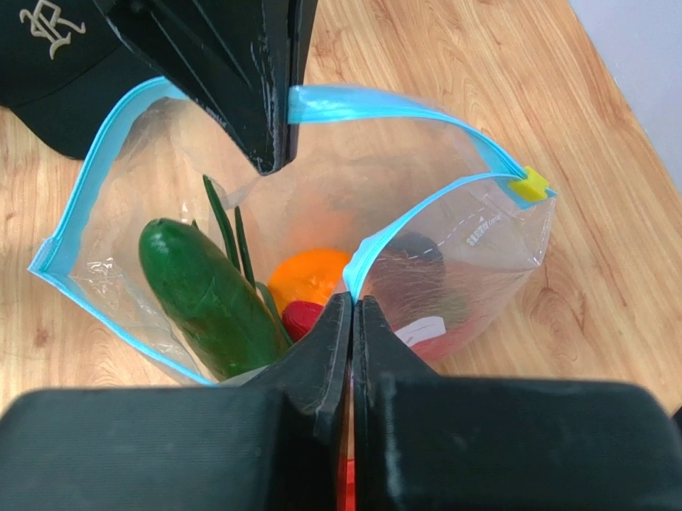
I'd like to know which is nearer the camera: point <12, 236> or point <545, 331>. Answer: point <545, 331>
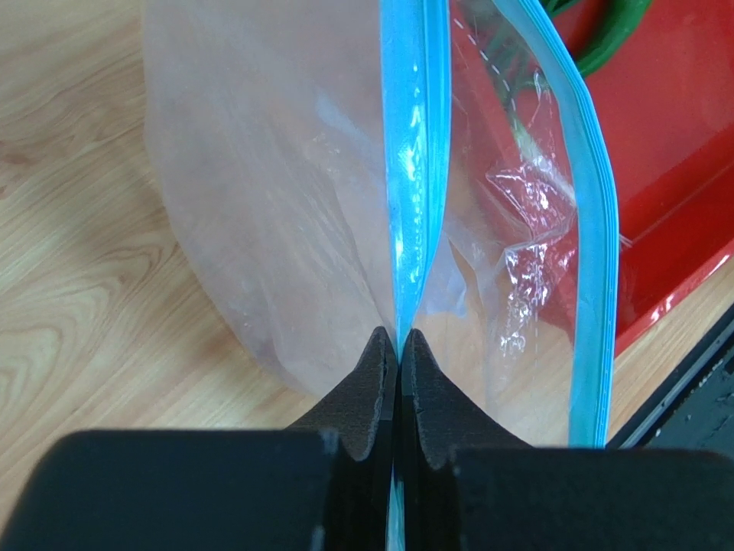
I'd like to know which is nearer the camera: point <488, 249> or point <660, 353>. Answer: point <488, 249>
